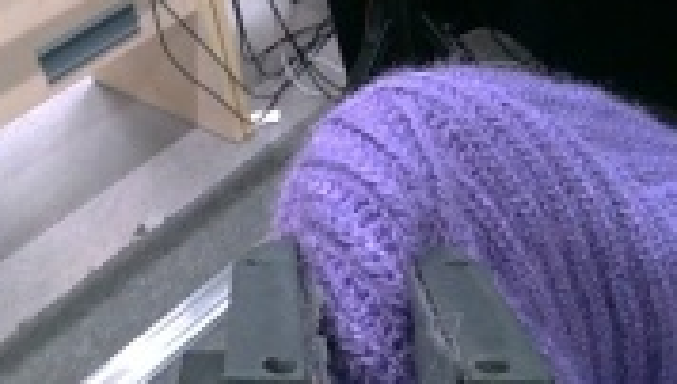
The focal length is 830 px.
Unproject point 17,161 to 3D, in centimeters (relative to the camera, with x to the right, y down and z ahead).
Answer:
(-74.5, -7.1, 186.4)

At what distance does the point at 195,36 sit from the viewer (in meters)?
1.69

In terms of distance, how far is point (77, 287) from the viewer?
4.936ft

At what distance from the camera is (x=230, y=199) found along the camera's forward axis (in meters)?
1.67

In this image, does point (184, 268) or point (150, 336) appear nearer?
point (150, 336)

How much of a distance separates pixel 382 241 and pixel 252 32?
2116mm

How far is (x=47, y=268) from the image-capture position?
5.107 feet

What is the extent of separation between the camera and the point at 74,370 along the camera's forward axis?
1.36 metres

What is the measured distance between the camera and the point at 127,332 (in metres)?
1.42

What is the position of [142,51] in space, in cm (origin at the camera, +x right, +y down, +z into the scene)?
(-44.3, -31.4, 185.5)

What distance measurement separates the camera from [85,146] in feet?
6.15

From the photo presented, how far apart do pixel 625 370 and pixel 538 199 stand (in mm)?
34

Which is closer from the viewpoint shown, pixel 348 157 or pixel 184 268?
pixel 348 157

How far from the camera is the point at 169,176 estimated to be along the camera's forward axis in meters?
1.74

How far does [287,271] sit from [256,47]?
2.07 m

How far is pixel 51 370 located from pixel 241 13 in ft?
3.73

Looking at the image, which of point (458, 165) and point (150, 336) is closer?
point (458, 165)

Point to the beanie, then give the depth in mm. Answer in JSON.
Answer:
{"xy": [526, 264], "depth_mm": 122}
